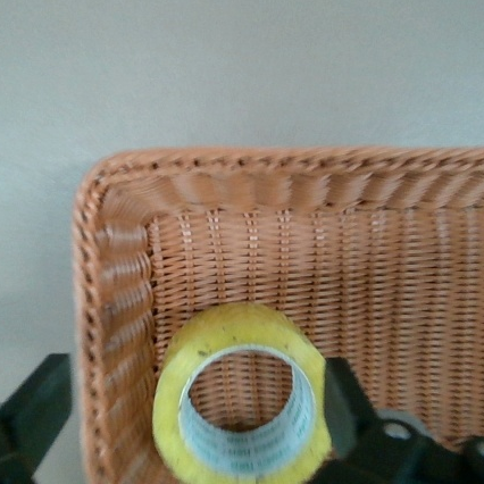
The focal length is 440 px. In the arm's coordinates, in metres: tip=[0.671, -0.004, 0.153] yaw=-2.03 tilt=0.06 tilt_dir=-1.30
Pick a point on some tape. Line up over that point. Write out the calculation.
Tape: at (239, 339)
Spot straight below the gripper: (201, 317)
Gap right in the picture ≈ 0.020 m
Gap up in the picture ≈ -0.007 m
Picture right, in the arm's axes = (cos(yaw), sin(yaw)) = (cos(-2.03), sin(-2.03)) = (-0.443, -0.896)
Picture up, in the arm's axes = (-sin(yaw), cos(yaw)) = (0.896, -0.443)
Move = gap right × picture right + gap up × picture up = 0.020 × (-0.443, -0.896) + (-0.007) × (0.896, -0.443) = (-0.015, -0.015) m
Target = tip + move = (0.671, -0.004) + (-0.015, -0.015) = (0.656, -0.019) m
Distance to move = √((-0.015)² + (-0.015)²) = 0.021 m
Lined up already (within 0.02 m)? 0.021 ≥ 0.02, so no
